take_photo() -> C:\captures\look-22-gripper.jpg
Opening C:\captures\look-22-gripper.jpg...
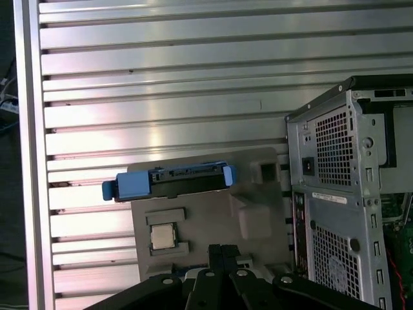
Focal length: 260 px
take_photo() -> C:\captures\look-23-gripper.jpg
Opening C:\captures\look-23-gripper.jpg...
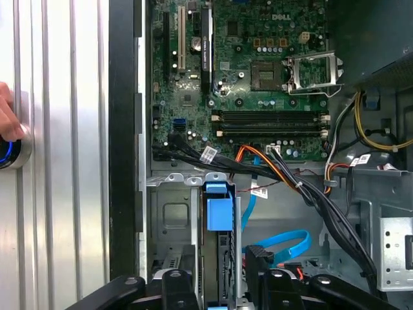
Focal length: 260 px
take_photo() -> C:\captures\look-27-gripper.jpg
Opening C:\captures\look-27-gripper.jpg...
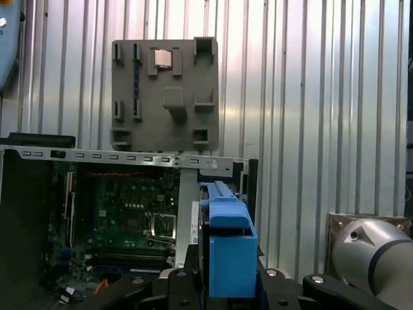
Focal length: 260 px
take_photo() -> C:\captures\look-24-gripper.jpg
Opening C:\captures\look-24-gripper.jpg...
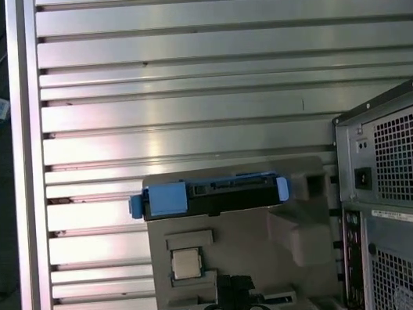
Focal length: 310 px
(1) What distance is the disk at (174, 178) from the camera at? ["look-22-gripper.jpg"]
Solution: Close to 22.2cm.
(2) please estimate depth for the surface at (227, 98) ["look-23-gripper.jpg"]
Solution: I'd say 35.3cm.
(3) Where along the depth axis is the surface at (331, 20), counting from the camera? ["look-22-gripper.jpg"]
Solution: Close to 39.2cm.
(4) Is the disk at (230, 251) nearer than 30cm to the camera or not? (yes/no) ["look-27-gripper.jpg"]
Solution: yes
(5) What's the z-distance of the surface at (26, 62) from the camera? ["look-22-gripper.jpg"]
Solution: 37.8cm, roughly.
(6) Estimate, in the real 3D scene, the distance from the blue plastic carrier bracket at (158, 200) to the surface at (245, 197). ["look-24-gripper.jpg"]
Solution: About 6.1cm, straight-line.
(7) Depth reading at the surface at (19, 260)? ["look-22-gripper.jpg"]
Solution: Looks like 116.2cm.
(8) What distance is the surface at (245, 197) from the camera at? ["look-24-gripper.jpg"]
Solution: 22.1cm, roughly.
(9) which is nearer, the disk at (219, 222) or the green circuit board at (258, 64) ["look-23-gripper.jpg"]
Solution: The disk.
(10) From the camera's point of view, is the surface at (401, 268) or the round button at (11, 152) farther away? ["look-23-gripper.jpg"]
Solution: The round button at (11, 152) sits farther back.
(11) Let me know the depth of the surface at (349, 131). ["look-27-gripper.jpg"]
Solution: 51.5cm or so.
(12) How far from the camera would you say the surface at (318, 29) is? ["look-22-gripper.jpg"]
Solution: The surface at (318, 29) sits about 39.1cm away.
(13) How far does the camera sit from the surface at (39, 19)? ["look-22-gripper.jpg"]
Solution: 38.2cm, roughly.
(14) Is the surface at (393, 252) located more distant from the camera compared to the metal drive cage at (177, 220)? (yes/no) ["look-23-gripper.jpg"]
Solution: no
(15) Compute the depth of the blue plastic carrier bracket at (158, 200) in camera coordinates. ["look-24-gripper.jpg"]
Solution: The blue plastic carrier bracket at (158, 200) sits about 21.6cm away.
